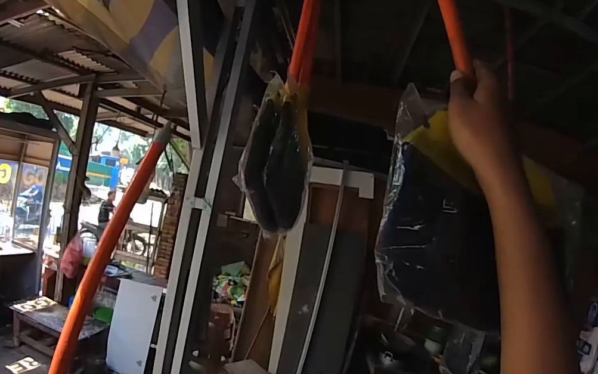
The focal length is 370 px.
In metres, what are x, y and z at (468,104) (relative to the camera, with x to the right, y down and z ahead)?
(0.147, -0.074, 0.286)

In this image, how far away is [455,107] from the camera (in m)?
0.29

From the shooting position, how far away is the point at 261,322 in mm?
2512

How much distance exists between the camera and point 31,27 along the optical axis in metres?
1.71

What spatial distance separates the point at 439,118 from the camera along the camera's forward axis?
0.31 meters

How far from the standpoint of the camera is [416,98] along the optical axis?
30.7 centimetres

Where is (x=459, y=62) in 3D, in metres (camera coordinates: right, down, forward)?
(0.169, -0.131, 0.339)

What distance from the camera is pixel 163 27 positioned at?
3.306 feet

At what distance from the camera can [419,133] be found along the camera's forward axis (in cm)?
30.0

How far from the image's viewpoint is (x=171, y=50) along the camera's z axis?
108.2 cm

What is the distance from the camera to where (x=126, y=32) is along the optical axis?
0.88 metres
